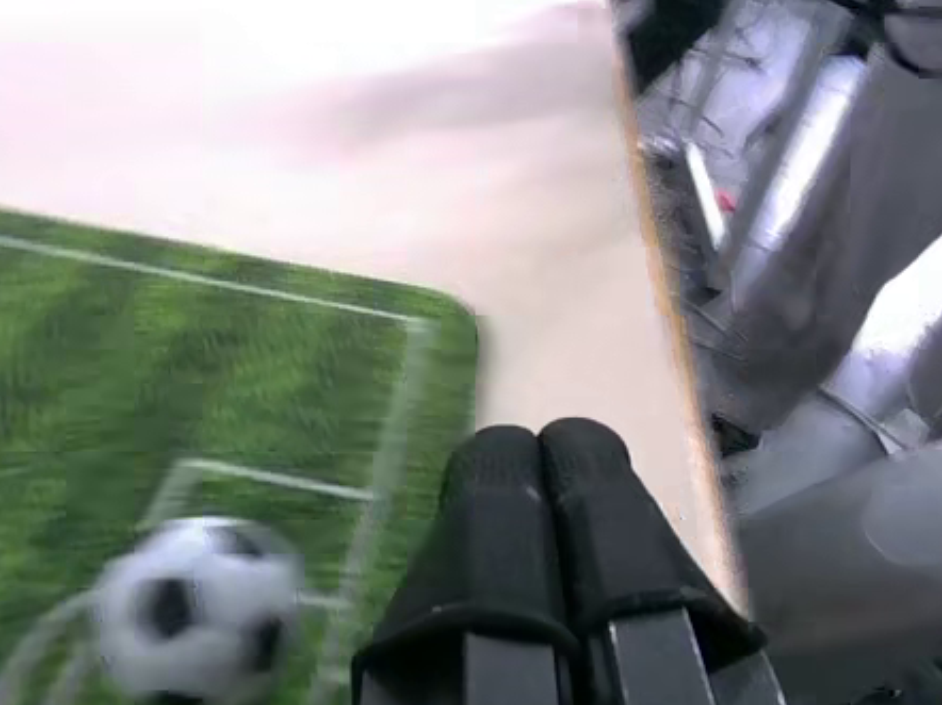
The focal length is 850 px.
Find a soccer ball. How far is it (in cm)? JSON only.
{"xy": [192, 608], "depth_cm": 9.1}
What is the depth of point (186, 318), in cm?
15.7
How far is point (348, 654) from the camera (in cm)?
10.9
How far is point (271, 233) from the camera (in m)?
0.186
